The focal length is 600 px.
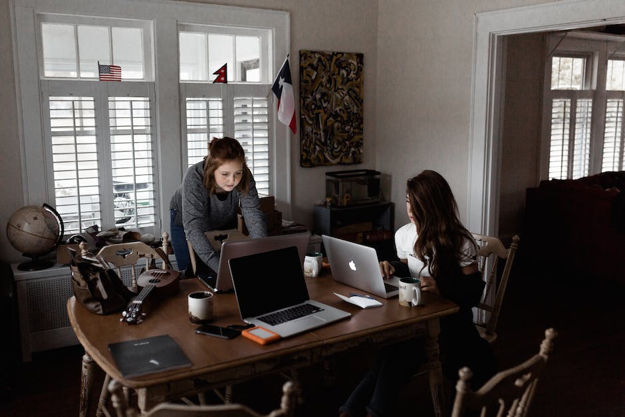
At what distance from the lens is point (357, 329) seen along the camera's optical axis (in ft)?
7.38

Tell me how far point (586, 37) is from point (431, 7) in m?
3.32

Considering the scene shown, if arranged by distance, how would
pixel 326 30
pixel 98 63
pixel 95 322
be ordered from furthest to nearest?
pixel 326 30 > pixel 98 63 > pixel 95 322

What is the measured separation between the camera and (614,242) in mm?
5266

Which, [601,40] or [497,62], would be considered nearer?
[497,62]

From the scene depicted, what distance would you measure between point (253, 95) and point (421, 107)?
52.4 inches

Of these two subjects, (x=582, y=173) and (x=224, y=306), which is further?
(x=582, y=173)

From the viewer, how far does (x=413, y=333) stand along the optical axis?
2.41m

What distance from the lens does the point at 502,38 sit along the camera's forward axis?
4.13 meters

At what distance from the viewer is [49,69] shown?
3914 mm

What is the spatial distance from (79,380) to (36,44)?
2097 millimetres

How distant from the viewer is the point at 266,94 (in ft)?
15.3

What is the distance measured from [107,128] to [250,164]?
113 cm

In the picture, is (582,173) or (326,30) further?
(582,173)

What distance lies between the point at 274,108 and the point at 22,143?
6.00 ft

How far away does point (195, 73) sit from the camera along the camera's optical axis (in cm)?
442

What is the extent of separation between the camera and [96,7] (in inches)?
154

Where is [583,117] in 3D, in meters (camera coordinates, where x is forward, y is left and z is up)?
(7.07, -3.20, 1.08)

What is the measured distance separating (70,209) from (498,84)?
121 inches

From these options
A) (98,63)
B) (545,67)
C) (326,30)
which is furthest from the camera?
(545,67)

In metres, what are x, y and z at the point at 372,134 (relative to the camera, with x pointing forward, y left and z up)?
(5.24, -0.52, 0.65)

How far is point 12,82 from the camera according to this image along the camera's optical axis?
3.76 m

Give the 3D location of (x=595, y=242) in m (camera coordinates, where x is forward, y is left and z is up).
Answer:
(5.44, -2.58, -0.31)
